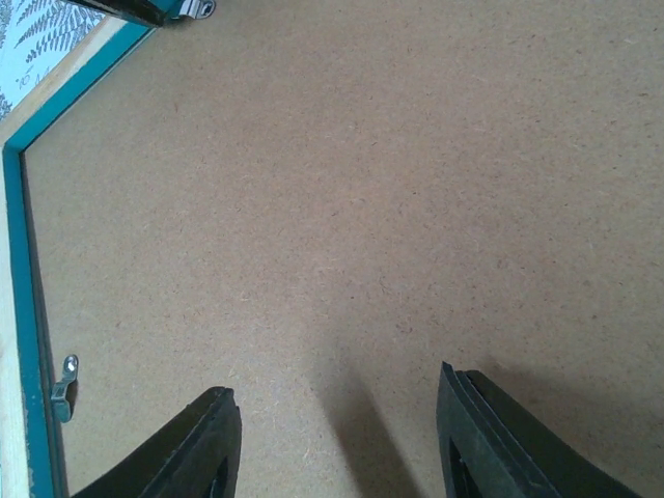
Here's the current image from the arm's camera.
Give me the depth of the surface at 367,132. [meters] Looks like 0.128 m.
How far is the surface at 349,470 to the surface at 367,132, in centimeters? Approximately 9.1 cm.
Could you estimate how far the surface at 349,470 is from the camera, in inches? Roughly 4.3 in from the viewpoint.
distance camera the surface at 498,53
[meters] Maybe 0.115 m.
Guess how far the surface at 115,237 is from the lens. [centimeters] It's about 17.1 cm away.
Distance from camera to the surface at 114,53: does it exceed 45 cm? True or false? False
